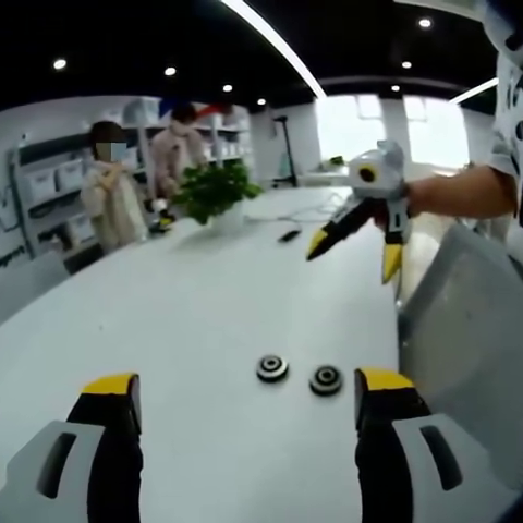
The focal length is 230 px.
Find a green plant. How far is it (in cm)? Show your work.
Pixel: (209, 190)
Endpoints: (178, 205), (246, 169)
Size in the image = √((246 - 178)² + (205 - 169)²) = 77 px
True size ≈ 30.3 cm
Distance = focal length × true size / size in the image = 230 × 30.3 / 77 = 90.5 cm
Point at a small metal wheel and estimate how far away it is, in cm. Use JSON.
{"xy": [272, 369], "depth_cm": 28.4}
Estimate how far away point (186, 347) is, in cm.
37.7
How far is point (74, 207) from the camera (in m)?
2.02
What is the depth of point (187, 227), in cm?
123.2
